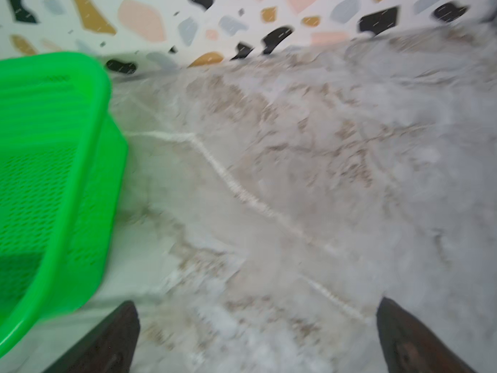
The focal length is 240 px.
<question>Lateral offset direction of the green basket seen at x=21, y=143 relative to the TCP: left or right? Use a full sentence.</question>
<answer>In the photo, the green basket seen at x=21, y=143 is found to the left of the gripper.</answer>
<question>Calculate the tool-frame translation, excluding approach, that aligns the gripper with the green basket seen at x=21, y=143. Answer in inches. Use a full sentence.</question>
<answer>The sideways and vertical offset from the gripper's axis to the green basket seen at x=21, y=143 is 12.8 in left and 1.0 in down.</answer>
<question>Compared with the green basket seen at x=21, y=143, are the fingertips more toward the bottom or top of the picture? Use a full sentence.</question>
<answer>The fingertips are closer to the bottom edge than the green basket seen at x=21, y=143.</answer>
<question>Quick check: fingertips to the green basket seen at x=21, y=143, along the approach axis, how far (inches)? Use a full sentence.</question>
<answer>Moving straight along its axis, the tool tip reaches the level of the green basket seen at x=21, y=143 after 9.8 in.</answer>
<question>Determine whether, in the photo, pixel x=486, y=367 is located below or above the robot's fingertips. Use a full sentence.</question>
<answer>In the photo, pixel x=486, y=367 is below the robot's fingertips.</answer>
